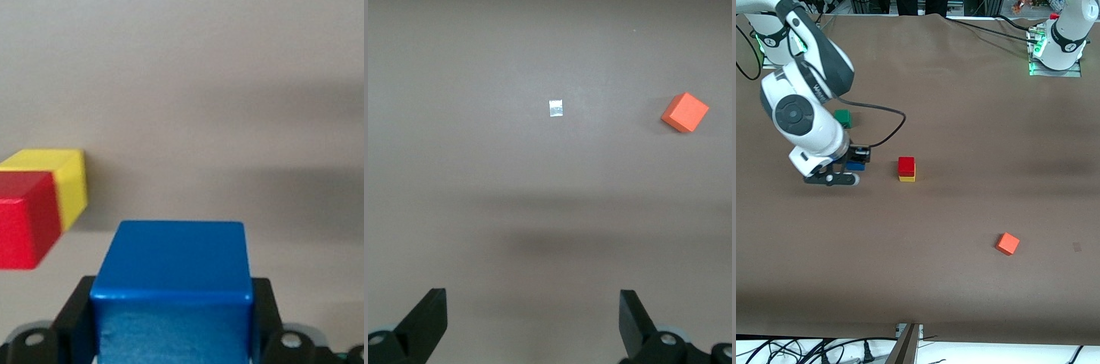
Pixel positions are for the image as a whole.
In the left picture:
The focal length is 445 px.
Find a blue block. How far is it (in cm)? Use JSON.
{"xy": [169, 317], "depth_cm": 13.5}
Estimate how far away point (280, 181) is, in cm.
34.8
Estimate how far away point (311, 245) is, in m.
0.36
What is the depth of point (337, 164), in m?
0.34
